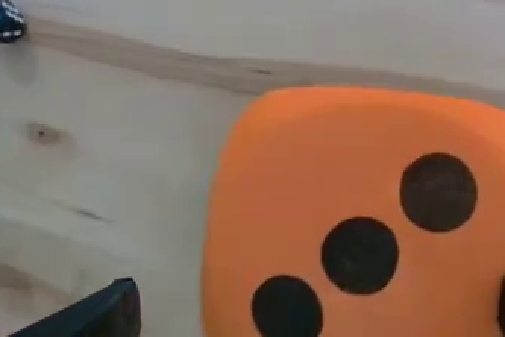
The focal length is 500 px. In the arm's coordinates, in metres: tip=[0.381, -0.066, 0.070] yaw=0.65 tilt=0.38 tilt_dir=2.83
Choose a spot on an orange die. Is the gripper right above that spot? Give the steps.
Orange die: at (373, 274)
Where the gripper would land: (339, 300)
Error right in the image ≈ 0.008 m
Error up in the image ≈ 0.007 m
Image right, in the arm's axes = (cos(yaw), sin(yaw)) = (cos(0.65), sin(0.65)) = (0.796, 0.605)
Image up, in the arm's axes = (-sin(yaw), cos(yaw)) = (-0.605, 0.796)
Move = error right × image right + error up × image up = 0.008 × (0.796, 0.605) + 0.007 × (-0.605, 0.796) = (0.002, 0.010) m
New position = tip + move = (0.381, -0.066) + (0.002, 0.010) = (0.383, -0.056) m
Distance to move = √(0.002² + 0.010²) = 0.010 m
Lined up (within 0.02 m)? 0.010 < 0.02, so yes
